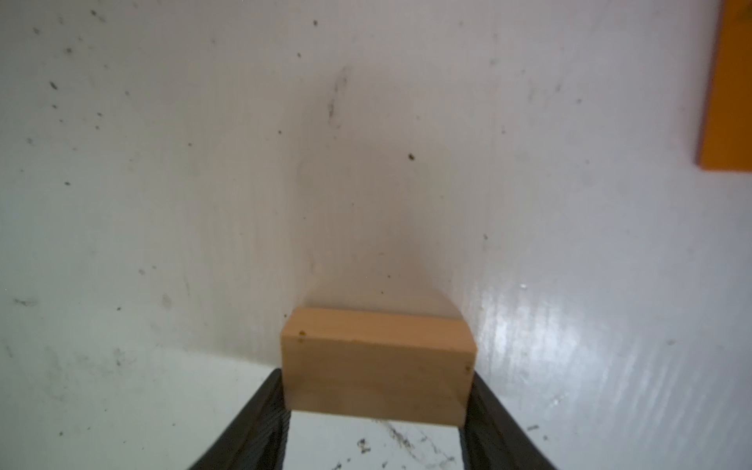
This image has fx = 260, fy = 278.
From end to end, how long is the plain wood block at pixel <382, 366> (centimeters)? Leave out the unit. 5.8
